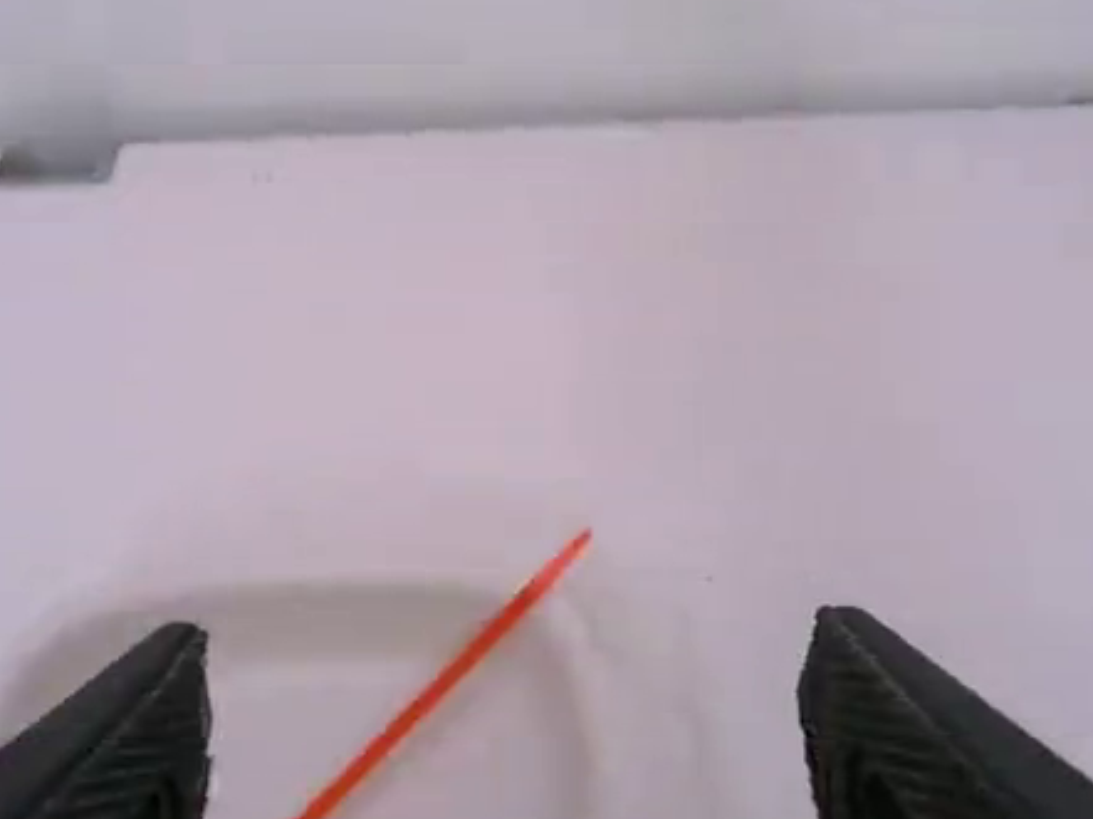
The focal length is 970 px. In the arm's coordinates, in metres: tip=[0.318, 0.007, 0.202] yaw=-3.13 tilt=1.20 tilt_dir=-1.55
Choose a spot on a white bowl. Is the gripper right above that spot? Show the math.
White bowl: pixel (530, 629)
Where the gripper would land: below the image
Error right in the image ≈ -0.002 m
Error up in the image ≈ 0.104 m
Image right, in the arm's axes = (cos(yaw), sin(yaw)) = (cos(-3.13), sin(-3.13)) = (-1.000, -0.012)
Image up, in the arm's axes = (-sin(yaw), cos(yaw)) = (0.012, -1.000)
Move = error right × image right + error up × image up = -0.002 × (-1.000, -0.012) + 0.104 × (0.012, -1.000) = (0.003, -0.104) m
Target = tip + move = (0.318, 0.007) + (0.003, -0.104) = (0.321, -0.097) m
Length of the move = √(0.003² + (-0.104)²) = 0.104 m
Lined up (within 0.02 m)? 0.104 ≥ 0.02, so no
